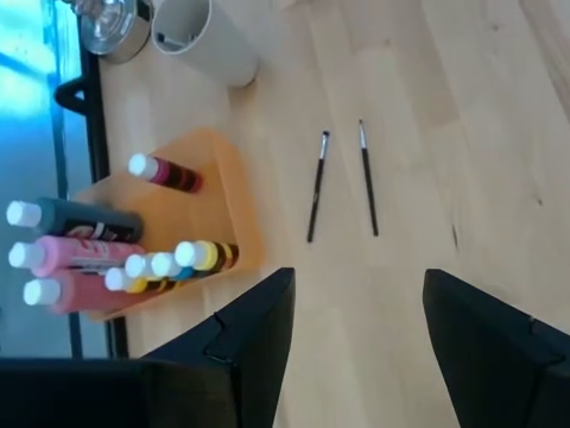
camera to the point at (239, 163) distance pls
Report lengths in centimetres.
52.3
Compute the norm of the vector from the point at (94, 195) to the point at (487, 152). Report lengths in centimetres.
52.5
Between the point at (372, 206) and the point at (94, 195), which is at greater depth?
point at (94, 195)
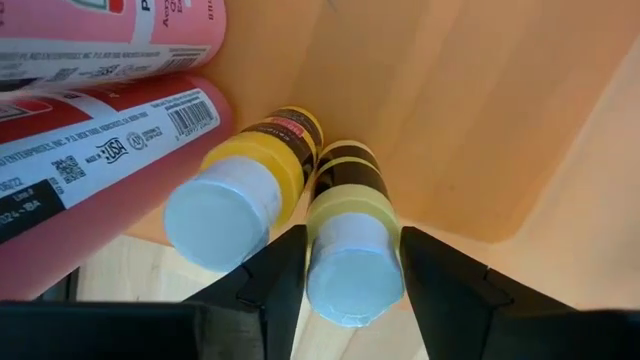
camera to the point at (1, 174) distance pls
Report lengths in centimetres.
6.7
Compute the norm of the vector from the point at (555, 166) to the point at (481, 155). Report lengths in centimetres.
4.1
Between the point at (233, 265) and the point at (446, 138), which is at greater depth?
point at (446, 138)
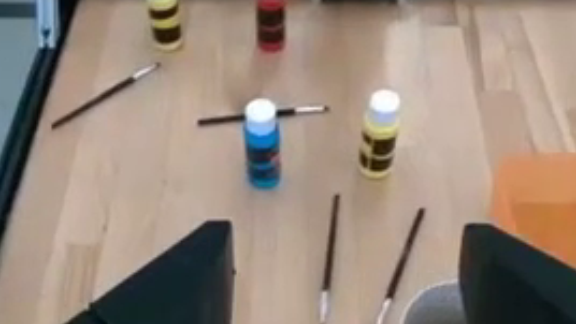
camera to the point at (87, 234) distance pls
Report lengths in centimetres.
66.2
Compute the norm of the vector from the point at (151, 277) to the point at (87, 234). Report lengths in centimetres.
60.6
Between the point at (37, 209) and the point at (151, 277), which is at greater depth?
point at (37, 209)
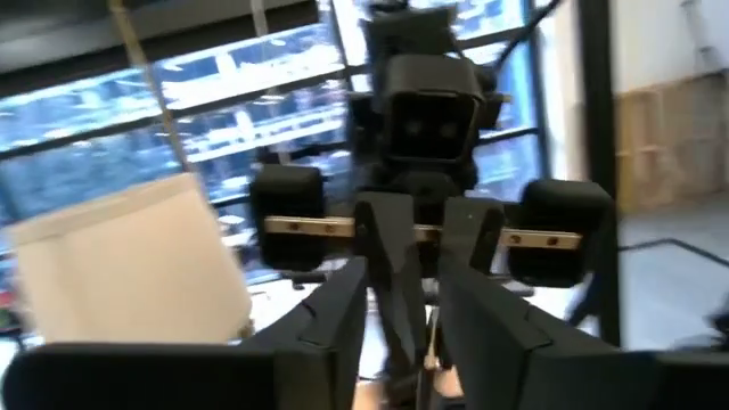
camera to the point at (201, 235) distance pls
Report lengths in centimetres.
46.8
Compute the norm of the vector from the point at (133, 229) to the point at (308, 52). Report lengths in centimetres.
297.6
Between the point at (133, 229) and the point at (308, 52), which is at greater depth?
point at (308, 52)
